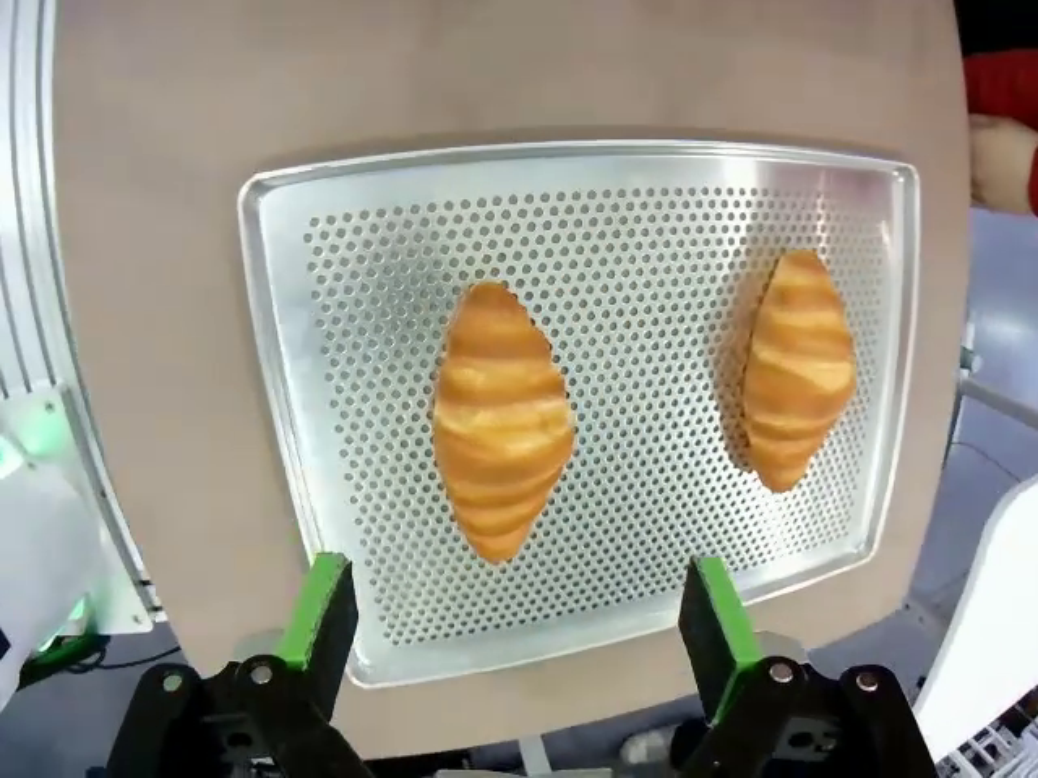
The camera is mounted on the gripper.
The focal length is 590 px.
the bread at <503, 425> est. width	6.5 centimetres
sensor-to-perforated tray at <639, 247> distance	29.8 centimetres
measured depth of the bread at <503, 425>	26.4 centimetres
